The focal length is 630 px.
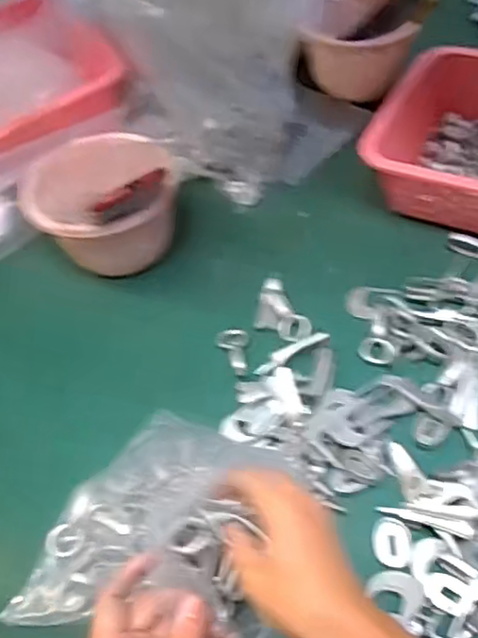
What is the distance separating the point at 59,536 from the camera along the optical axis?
0.481m

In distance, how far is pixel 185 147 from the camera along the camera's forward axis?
80.8cm

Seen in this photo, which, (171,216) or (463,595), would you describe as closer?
(463,595)

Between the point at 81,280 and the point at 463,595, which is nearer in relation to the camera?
the point at 463,595

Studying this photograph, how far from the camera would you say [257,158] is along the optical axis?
79.1 centimetres

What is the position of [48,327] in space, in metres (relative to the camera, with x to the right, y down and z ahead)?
(-0.191, 0.015, 0.678)

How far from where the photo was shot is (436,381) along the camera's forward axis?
1.815ft

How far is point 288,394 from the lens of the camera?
568 mm

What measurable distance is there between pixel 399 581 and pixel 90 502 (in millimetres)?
244

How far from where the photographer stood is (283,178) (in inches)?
31.53

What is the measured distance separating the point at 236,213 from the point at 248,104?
124 millimetres

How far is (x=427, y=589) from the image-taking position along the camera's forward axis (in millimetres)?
433

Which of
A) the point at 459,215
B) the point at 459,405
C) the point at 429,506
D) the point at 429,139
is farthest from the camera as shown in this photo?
the point at 429,139

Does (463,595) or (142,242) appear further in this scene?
(142,242)

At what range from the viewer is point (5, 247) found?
75.3cm

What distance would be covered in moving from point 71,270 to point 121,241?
0.066 metres

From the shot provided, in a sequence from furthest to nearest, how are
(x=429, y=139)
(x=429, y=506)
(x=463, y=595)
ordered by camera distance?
(x=429, y=139) → (x=429, y=506) → (x=463, y=595)

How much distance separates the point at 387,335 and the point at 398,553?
0.703 ft

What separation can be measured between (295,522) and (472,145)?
0.583m

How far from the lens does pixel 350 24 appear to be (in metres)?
0.901

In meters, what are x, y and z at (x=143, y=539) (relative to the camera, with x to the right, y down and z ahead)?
(-0.072, 0.165, 0.460)

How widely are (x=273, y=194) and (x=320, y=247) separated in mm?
90

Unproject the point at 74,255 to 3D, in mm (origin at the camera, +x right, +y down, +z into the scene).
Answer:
(-167, -59, 706)
